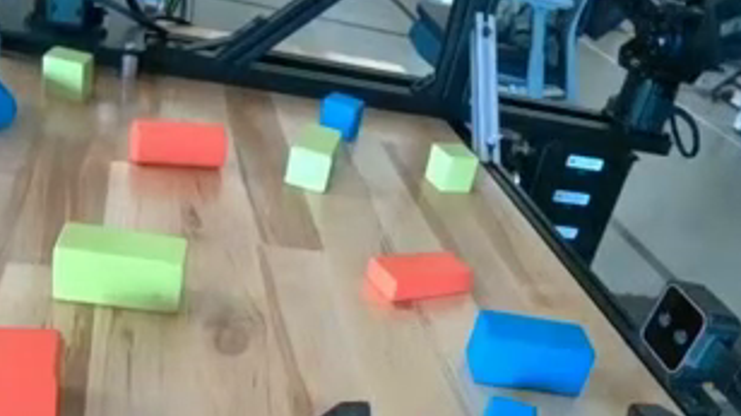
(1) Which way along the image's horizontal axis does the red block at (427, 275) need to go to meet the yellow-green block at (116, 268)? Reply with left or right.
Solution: left
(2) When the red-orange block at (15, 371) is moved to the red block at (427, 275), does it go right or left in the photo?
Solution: right
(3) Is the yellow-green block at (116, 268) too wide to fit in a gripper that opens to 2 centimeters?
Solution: yes
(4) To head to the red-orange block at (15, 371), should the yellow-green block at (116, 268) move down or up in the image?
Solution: down
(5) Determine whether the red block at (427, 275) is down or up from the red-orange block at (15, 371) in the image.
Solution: up
